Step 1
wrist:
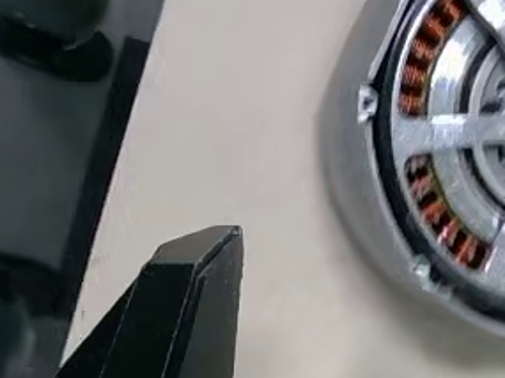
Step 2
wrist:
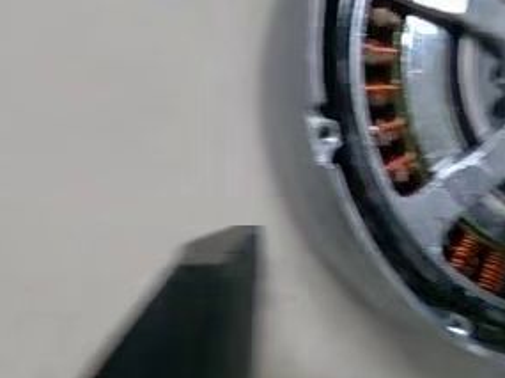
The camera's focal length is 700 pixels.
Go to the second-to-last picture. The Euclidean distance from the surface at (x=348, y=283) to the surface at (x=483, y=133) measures 0.05 m.
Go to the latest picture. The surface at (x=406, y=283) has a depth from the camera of 0.11 m.
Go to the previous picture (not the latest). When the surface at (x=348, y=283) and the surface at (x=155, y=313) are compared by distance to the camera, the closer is the surface at (x=155, y=313).
